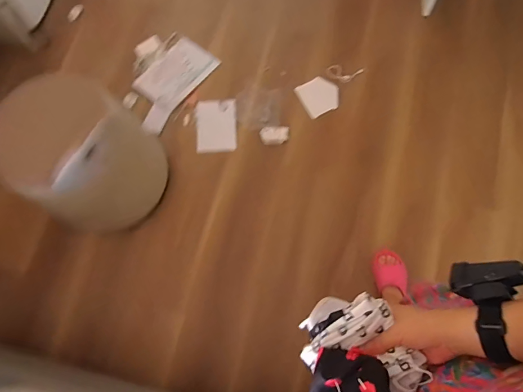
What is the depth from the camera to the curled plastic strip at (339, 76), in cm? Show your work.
Edge pixels: (326, 68), (362, 73)
Real size across the line of sight ≈ 15.0 cm
Size in pixels = √((362 - 326)² + (73 - 68)²) = 36 px
Focal length ≈ 370 px
Distance from the camera = focal length × real size / size in pixels = 370 × 15.0 / 36 = 154.2 cm
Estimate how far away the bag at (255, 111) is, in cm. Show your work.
Edge pixels: (236, 108), (281, 108)
Real size across the line of sight ≈ 17.8 cm
Size in pixels = 281 - 236 = 45 px
Distance from the camera = focal length × real size / size in pixels = 370 × 17.8 / 45 = 146.4 cm
